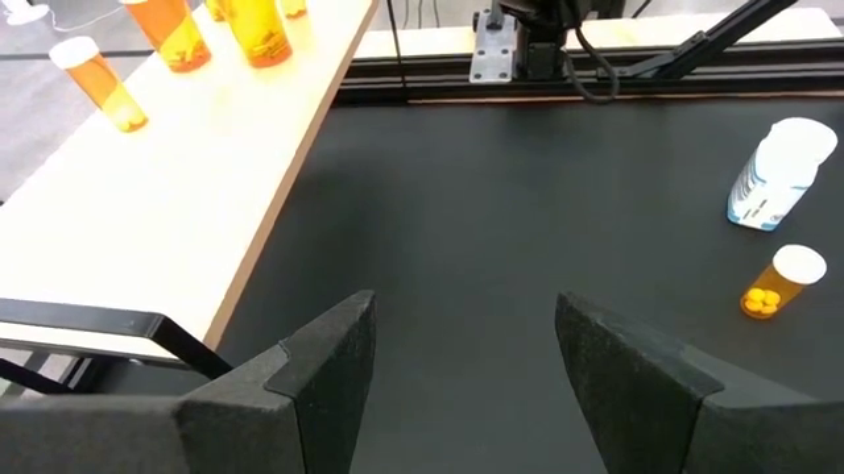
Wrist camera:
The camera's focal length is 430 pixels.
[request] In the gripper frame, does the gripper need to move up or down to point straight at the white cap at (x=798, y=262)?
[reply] Go down.
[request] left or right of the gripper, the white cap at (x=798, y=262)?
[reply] Hmm, right.
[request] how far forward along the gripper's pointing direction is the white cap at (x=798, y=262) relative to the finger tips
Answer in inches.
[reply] Around 6.3 inches to go.
